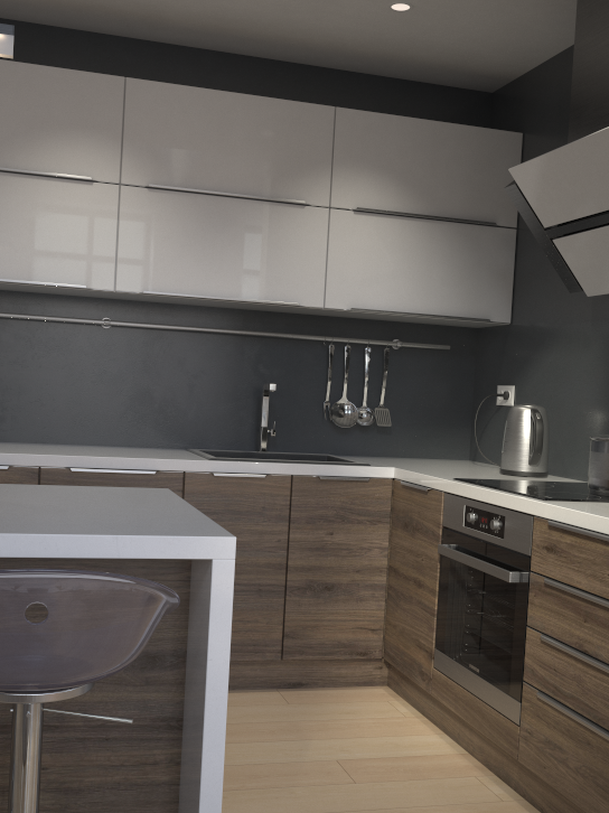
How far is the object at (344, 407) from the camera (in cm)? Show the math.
Edge pixels: (347, 343), (347, 428)
Real size ~ 36.5 cm
Size in pixels = 428 - 343 = 85 px
Focal length ~ 990 px
Depth = focal length * real size / size in pixels = 990 * 36.5 / 85 = 425.1 cm
